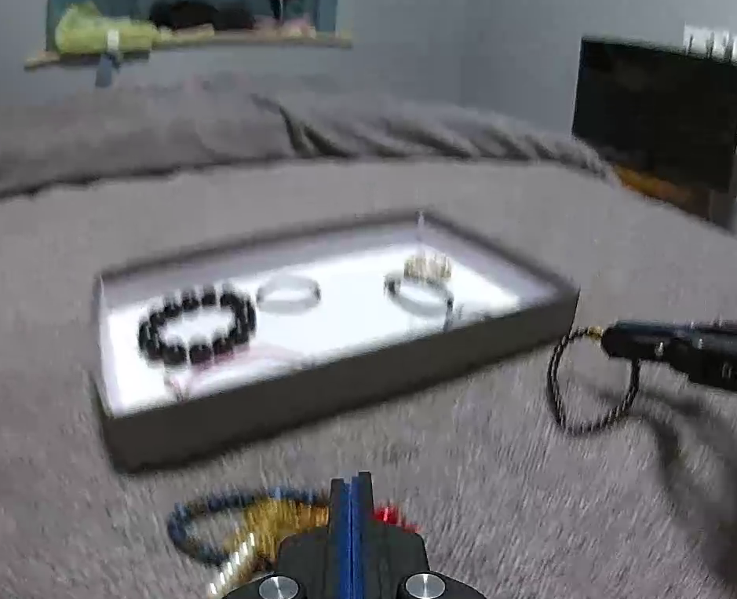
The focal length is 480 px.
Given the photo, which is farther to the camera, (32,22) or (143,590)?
(32,22)

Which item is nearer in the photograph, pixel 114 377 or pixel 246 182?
pixel 114 377

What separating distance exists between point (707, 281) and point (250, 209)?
1.772 feet

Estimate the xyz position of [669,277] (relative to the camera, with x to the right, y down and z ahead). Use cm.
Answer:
(32.2, -3.5, 44.8)

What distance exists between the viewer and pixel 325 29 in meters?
2.236

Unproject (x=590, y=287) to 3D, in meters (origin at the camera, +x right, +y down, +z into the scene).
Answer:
(0.197, -0.016, 0.400)

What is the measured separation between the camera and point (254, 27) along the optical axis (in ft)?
7.700

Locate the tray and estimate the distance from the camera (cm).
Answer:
(352,396), 23.1 cm

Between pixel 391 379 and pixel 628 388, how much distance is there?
0.475 feet

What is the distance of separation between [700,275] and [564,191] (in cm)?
33.9

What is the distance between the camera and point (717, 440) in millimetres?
224

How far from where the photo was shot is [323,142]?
2.730ft

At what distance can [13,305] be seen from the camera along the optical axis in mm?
328

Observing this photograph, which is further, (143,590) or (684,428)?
(684,428)

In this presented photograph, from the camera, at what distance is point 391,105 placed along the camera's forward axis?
3.052ft

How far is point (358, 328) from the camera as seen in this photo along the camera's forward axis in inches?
12.41

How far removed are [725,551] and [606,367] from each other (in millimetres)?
143

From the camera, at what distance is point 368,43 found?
2.331 m
